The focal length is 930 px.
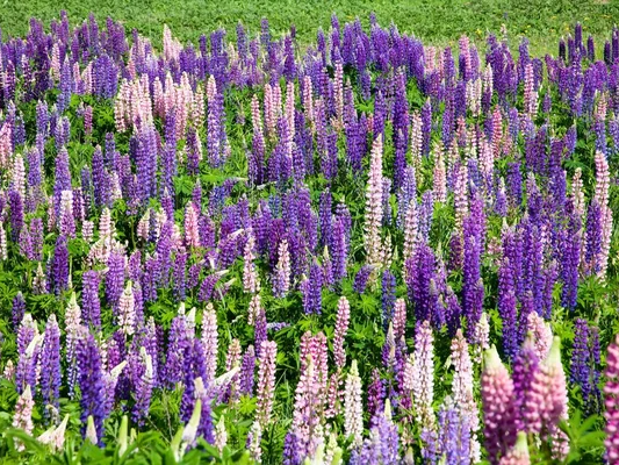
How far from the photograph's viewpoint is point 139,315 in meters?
6.02

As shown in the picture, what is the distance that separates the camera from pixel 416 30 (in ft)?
61.9

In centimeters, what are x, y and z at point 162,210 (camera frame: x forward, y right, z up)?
(769, -122, 18)

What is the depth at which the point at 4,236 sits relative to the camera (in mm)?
7408

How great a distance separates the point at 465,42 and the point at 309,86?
3111mm

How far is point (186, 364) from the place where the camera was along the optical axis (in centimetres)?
448

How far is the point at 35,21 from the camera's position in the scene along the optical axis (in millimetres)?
15206

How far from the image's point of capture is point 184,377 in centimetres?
488

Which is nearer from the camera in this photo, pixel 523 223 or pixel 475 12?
pixel 523 223

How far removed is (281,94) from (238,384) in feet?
21.5

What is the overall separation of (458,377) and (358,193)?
4.03 m

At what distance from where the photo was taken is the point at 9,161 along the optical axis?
9.46 metres

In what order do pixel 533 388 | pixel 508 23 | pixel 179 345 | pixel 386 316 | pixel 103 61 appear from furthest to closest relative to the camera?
pixel 508 23 → pixel 103 61 → pixel 386 316 → pixel 179 345 → pixel 533 388

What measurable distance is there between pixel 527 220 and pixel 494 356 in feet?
14.2

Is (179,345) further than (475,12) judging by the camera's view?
No

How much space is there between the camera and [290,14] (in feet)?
64.7

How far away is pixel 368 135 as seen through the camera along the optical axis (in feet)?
33.4

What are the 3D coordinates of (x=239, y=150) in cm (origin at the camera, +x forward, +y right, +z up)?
(991, -74, 87)

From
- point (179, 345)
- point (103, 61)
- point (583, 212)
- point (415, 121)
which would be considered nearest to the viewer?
point (179, 345)

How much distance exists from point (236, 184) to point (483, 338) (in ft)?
12.8

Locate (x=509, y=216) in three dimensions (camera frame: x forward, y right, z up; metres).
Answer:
(8.12, 1.74, 0.14)

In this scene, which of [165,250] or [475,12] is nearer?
[165,250]

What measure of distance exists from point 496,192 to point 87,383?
5.08m
